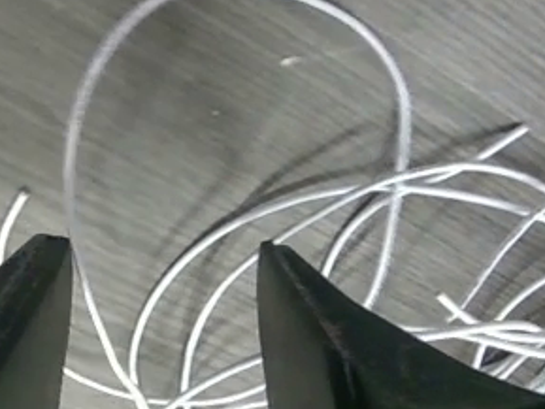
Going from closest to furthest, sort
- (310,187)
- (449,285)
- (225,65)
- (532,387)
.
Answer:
(225,65) < (310,187) < (449,285) < (532,387)

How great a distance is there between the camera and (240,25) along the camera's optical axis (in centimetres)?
14.3

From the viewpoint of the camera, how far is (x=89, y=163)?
0.512 feet

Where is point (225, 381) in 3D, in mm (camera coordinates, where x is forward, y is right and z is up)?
(201, -13, -47)

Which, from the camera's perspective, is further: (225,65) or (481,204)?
(481,204)

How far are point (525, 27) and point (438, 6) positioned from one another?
1.9 centimetres

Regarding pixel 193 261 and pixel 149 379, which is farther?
pixel 149 379

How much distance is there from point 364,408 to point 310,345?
2.4 centimetres

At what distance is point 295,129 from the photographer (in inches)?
6.25

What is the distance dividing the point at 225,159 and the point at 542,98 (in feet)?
0.224

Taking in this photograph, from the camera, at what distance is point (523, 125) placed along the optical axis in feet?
0.545

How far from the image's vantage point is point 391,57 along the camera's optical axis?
6.01 inches

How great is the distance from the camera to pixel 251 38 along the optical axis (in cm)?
14.5

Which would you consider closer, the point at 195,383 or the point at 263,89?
the point at 263,89

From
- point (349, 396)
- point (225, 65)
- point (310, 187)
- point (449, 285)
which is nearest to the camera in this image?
point (349, 396)

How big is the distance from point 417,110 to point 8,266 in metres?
0.091

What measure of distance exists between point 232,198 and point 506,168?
0.196 feet

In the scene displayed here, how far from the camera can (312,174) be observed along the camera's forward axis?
0.166 metres

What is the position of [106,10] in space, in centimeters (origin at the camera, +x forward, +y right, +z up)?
(13.7, -3.2, 3.7)

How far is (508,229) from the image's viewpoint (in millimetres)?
184

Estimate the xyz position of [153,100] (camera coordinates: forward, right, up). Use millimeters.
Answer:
(150, -25, 21)

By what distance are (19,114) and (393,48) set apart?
77 millimetres

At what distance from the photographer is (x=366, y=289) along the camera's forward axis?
0.188 m
